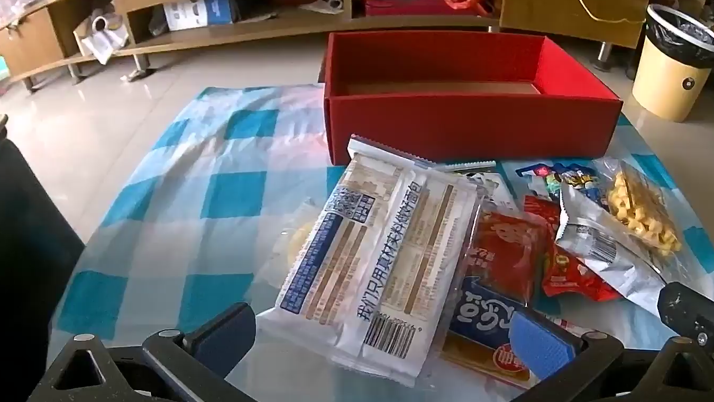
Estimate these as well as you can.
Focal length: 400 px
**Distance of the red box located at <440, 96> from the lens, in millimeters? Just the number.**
311

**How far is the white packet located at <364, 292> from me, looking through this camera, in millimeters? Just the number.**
209

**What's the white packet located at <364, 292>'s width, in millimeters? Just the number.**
85

